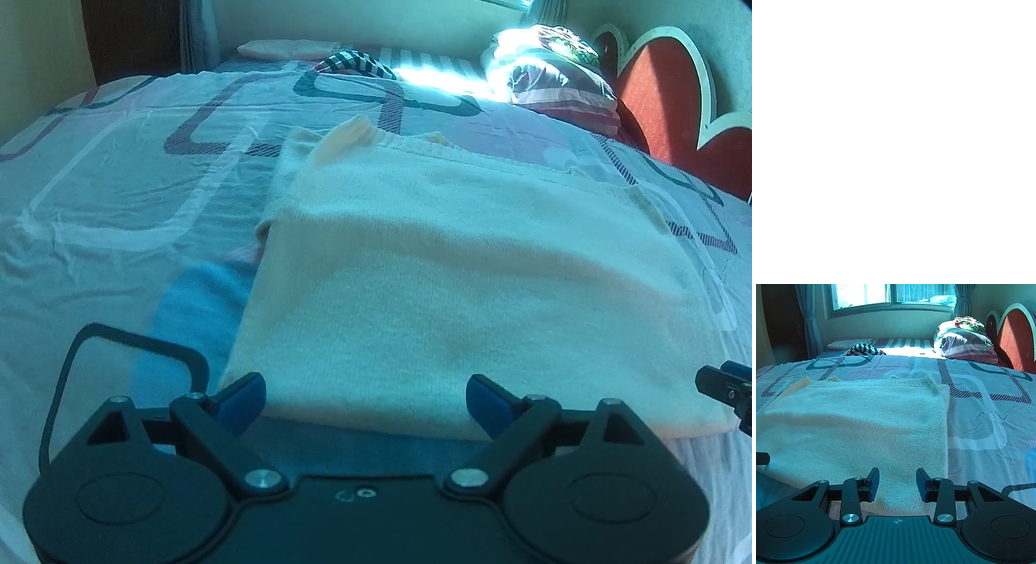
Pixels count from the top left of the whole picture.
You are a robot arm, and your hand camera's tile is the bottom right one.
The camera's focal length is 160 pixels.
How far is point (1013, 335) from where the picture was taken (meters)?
Approximately 0.914 m.
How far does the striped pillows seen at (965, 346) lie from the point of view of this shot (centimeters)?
Approximately 110.3 cm.
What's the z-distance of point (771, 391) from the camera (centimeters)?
Approximately 40.1 cm.
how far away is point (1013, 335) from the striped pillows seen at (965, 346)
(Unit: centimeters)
Approximately 48.5 cm.
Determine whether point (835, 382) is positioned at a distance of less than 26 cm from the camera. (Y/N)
N.
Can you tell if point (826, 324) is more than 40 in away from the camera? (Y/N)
Y.
